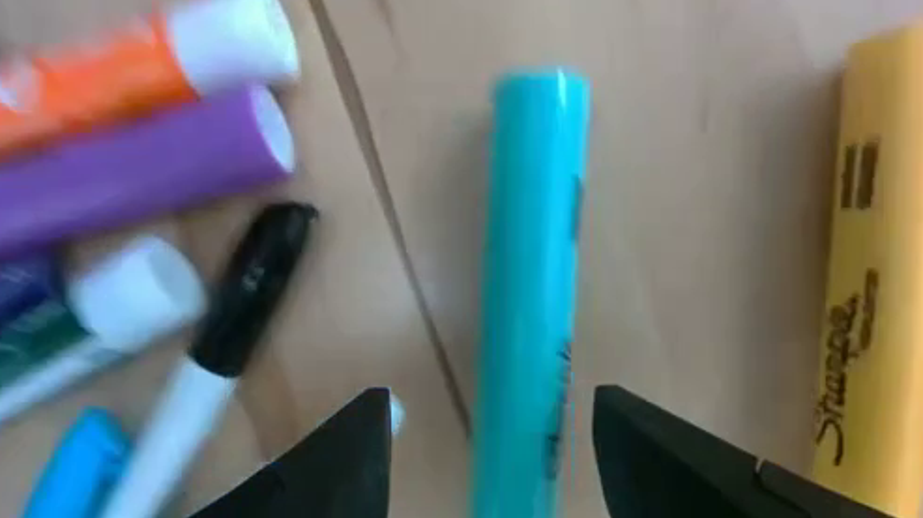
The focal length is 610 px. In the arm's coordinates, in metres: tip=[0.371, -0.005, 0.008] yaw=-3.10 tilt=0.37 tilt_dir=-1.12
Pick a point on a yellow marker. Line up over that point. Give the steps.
Yellow marker: at (907, 83)
Where the gripper would land: (506, 418)
Offset right in the image ≈ 0.065 m
Offset up in the image ≈ 0.057 m
Image right, in the arm's axes = (cos(yaw), sin(yaw)) = (cos(-3.10), sin(-3.10)) = (-0.999, -0.042)
Image up, in the arm's axes = (-sin(yaw), cos(yaw)) = (0.042, -0.999)
Move = offset right × image right + offset up × image up = 0.065 × (-0.999, -0.042) + 0.057 × (0.042, -0.999) = (-0.063, -0.060) m
New position = tip + move = (0.371, -0.005) + (-0.063, -0.060) = (0.308, -0.065) m
Distance to move = √((-0.063)² + (-0.060)²) = 0.087 m
Lined up before moving (within 0.02 m)? 0.087 ≥ 0.02, so no
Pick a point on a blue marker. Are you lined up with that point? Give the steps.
Blue marker: at (540, 126)
Where the gripper would land: (506, 418)
Offset right in the image ≈ 0.005 m
Offset up in the image ≈ 0.051 m
Image right, in the arm's axes = (cos(yaw), sin(yaw)) = (cos(-3.10), sin(-3.10)) = (-0.999, -0.042)
Image up, in the arm's axes = (-sin(yaw), cos(yaw)) = (0.042, -0.999)
Move = offset right × image right + offset up × image up = 0.005 × (-0.999, -0.042) + 0.051 × (0.042, -0.999) = (-0.003, -0.051) m
New position = tip + move = (0.371, -0.005) + (-0.003, -0.051) = (0.368, -0.056) m
Distance to move = √((-0.003)² + (-0.051)²) = 0.051 m
Lined up (within 0.02 m)? 0.051 ≥ 0.02, so no
